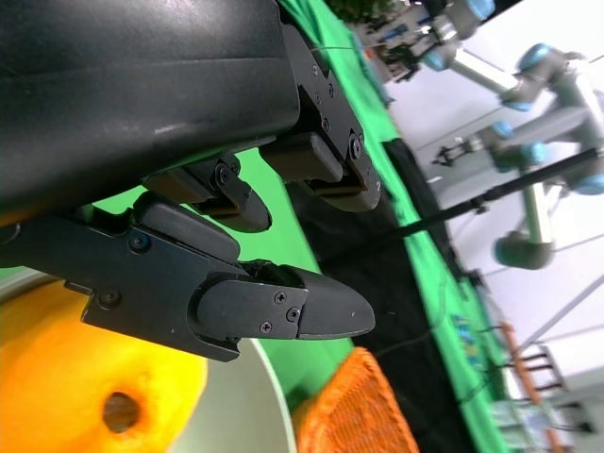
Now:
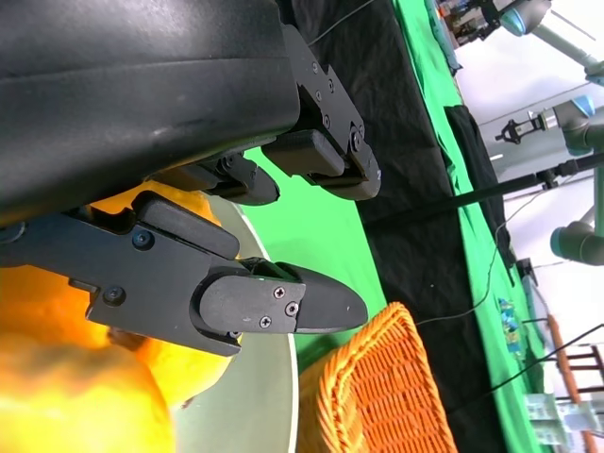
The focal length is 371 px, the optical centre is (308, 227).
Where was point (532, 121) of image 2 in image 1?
[461, 145]
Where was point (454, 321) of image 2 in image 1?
[416, 344]
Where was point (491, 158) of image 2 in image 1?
[431, 181]
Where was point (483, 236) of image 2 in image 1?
[431, 259]
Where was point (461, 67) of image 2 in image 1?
[393, 100]
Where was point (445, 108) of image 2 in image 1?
[383, 143]
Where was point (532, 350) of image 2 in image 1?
[492, 358]
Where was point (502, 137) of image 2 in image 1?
[437, 162]
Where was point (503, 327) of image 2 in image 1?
[461, 342]
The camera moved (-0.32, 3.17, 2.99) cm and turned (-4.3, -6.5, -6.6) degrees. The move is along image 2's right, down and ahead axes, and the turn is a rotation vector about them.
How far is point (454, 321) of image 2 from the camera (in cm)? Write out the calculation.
Match in image 1: (416, 344)
Lens distortion: small
Corrected for the turn = (416, 344) rotated by (4.3, 6.5, 6.6) degrees = (447, 332)
Disparity in y = 332 - 321 = 11 px
Pixels from centre = 332 - 227 = 105 px
Depth = (focal length × move down - pixels from centre × move ahead) / disparity = (371 × 3.17 - 105 × 2.99) / 11 = (1176.07 - 313.95) / 11 = 862.12 / 11 = 78.4 cm
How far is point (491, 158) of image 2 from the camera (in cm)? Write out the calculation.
Match in image 1: (431, 181)
Lens distortion: small
Corrected for the turn = (431, 181) rotated by (4.3, 6.5, 6.6) degrees = (488, 167)
Disparity in y = 167 - 158 = 9 px, too small to triangulate
Depth by eye ≈ 136.2 cm
